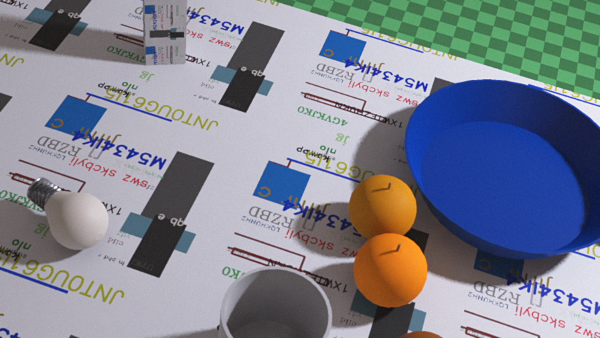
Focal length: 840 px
Is the gap between the camera and the pan at pixel 507,167 smaller than 0.53 metres?
a. No
b. Yes

a

Pick the nearer of the bulb at pixel 70,214 and point 453,162.
a. the bulb at pixel 70,214
b. point 453,162

a

the depth at point 562,84?
a. 2.243 metres
b. 1.077 metres

a

distance from the bulb at pixel 70,214 to the pan at pixel 507,167?
a. 0.670 metres
b. 0.469 metres

b

